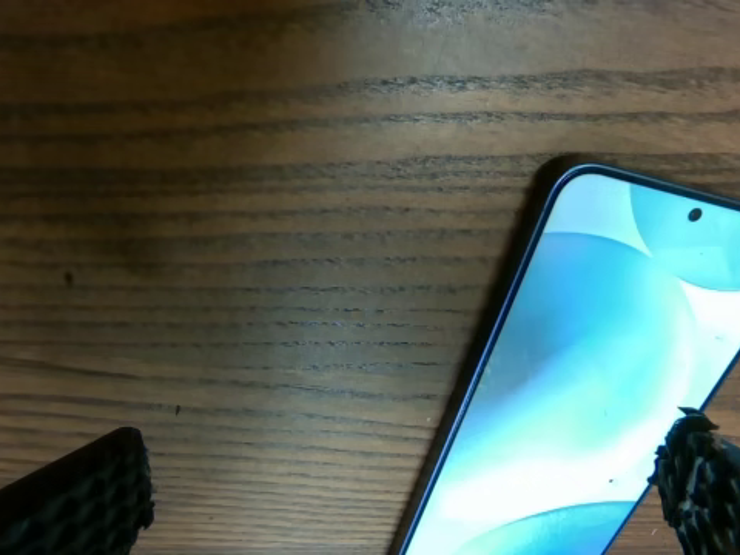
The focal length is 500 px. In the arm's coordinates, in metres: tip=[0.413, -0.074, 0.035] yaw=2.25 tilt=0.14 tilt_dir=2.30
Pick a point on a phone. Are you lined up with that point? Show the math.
Phone: pixel (659, 262)
Where the gripper would land: (366, 339)
Gap right in the image: about 0.072 m
Gap up in the image: about 0.022 m
Image right, in the arm's axes = (cos(yaw), sin(yaw)) = (cos(2.25), sin(2.25)) = (-0.628, 0.778)
Image up, in the arm's axes = (-sin(yaw), cos(yaw)) = (-0.778, -0.628)
Move = gap right * image right + gap up * image up = 0.072 * (-0.628, 0.778) + 0.022 * (-0.778, -0.628) = (-0.062, 0.042) m
New position = tip + move = (0.413, -0.074) + (-0.062, 0.042) = (0.351, -0.032) m
Distance to move = sqrt((-0.062)^2 + 0.042^2) = 0.075 m
Lined up (within 0.02 m)? 0.075 >= 0.02, so no
